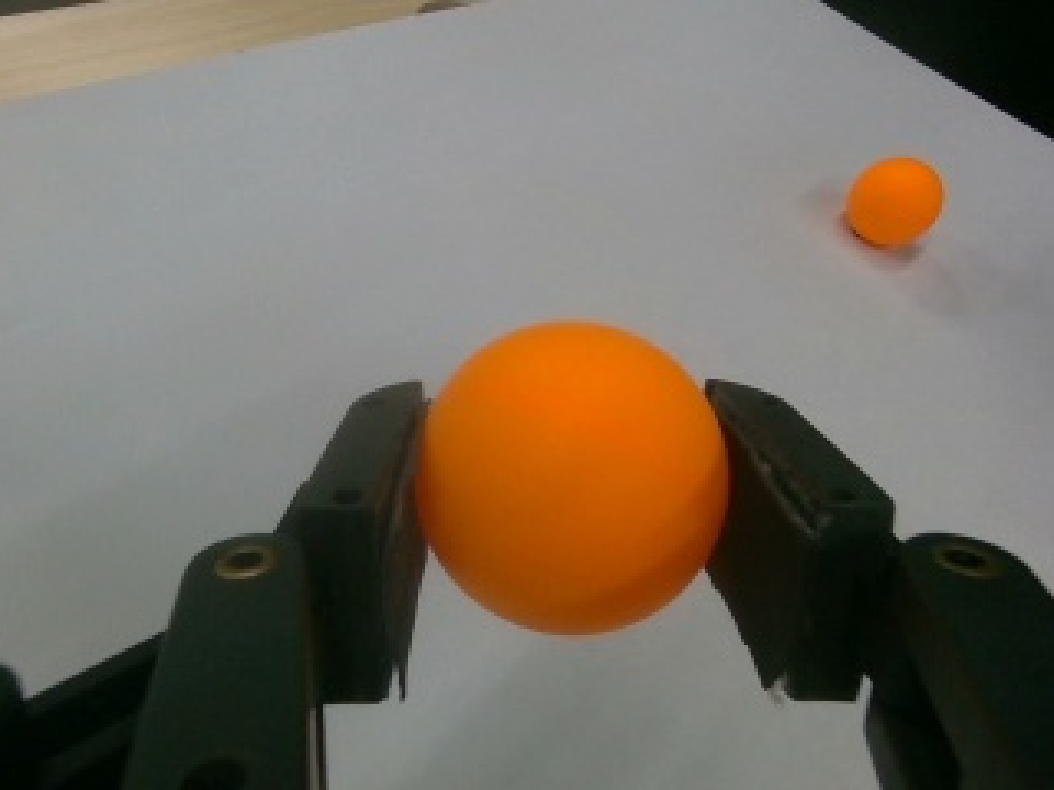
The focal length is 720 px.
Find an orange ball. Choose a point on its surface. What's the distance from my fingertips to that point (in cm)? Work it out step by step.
Where the fingertips would meet: at (555, 442), depth ≈ 11.4 cm
Orange ball: at (897, 189), depth ≈ 31.7 cm
Ahead = object depth − fingertip depth = 31.7 − 11.4 = 20.3 cm
Right of the fingertips ≈ 17.0 cm
Down from the fingertips ≈ -10.0 cm
Total distance = √(ahead² + right² + down²) = √(20.3² + 17.0² + (-10.0)²) = 28.3 cm
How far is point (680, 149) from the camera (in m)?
0.359
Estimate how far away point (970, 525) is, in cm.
25.2
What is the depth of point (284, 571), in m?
0.067
